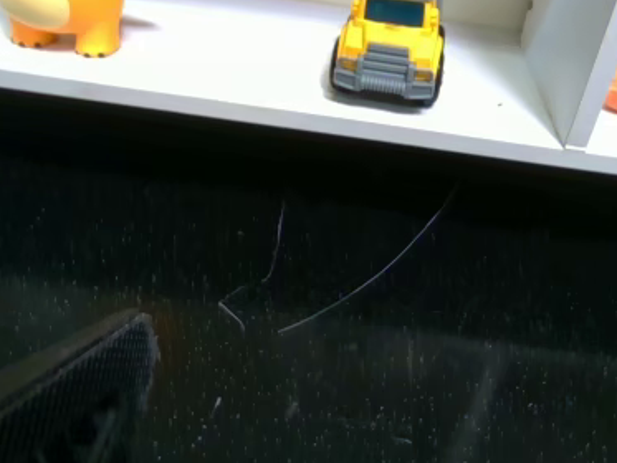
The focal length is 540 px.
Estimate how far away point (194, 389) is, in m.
0.251
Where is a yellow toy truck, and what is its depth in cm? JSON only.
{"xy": [387, 57], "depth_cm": 29.4}
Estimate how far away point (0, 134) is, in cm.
40.5
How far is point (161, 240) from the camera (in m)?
0.333
